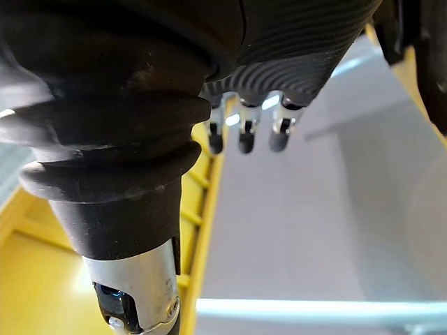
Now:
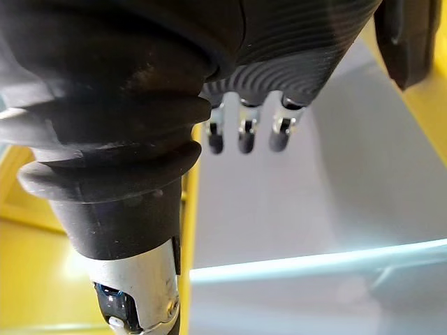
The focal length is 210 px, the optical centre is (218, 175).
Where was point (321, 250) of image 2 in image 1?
[342, 297]
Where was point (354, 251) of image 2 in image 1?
[379, 303]
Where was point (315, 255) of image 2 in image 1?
[334, 301]
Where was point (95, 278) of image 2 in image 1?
on the gripper
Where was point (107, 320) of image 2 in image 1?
on the gripper
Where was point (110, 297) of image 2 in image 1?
on the gripper
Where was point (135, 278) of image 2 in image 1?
on the gripper
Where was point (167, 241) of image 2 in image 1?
on the gripper
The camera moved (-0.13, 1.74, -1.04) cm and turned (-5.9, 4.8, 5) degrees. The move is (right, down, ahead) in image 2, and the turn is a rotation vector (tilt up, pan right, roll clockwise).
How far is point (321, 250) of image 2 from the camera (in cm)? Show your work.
Same point in image 1: (342, 297)
Lens distortion: small
Corrected for the turn = (342, 297) rotated by (5.9, -4.8, -5) degrees = (322, 256)
Shift in y = 256 − 250 = 6 px, too small to triangulate
Depth ≈ 72.2 cm
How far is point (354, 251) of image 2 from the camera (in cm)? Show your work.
Same point in image 1: (379, 303)
Lens distortion: small
Corrected for the turn = (379, 303) rotated by (5.9, -4.8, -5) degrees = (354, 257)
Shift in y = 257 − 251 = 6 px, too small to triangulate
Depth ≈ 67.1 cm
